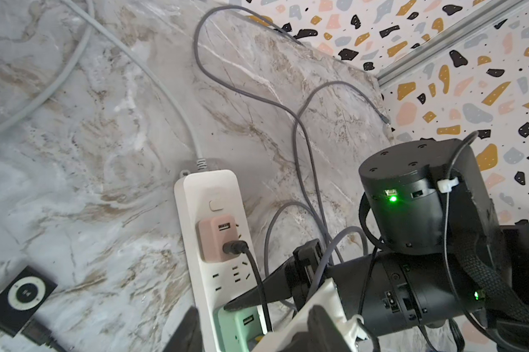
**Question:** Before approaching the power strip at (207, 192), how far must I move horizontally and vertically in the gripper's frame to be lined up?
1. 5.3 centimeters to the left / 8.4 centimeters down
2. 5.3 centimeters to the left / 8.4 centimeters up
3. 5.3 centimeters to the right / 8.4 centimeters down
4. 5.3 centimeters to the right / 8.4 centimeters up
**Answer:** 1

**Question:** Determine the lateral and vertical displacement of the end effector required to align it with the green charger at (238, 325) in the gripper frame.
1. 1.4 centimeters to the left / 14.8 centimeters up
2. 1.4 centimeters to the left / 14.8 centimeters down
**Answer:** 2

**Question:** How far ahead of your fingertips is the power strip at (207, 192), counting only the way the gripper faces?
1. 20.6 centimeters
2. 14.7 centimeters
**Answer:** 1

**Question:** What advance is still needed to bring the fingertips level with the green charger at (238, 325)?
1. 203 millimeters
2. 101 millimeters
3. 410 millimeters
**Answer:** 2

